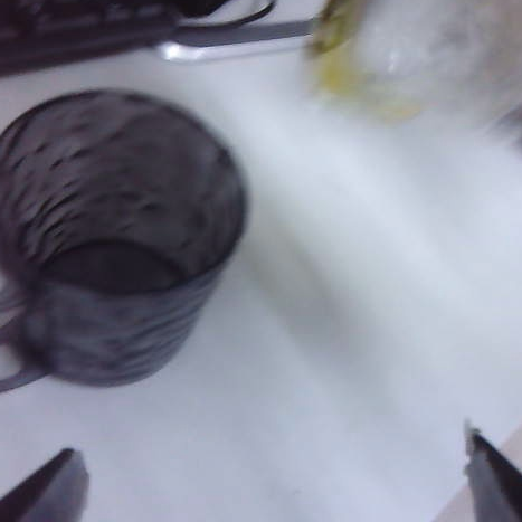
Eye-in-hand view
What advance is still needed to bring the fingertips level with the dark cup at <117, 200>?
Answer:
14.7 cm
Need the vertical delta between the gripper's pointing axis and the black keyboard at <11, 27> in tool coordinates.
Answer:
up: 5.5 cm
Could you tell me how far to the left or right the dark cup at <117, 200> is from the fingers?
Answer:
left: 8.4 cm
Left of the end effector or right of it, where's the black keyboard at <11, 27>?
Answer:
left
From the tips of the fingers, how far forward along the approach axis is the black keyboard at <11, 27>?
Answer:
21.7 cm
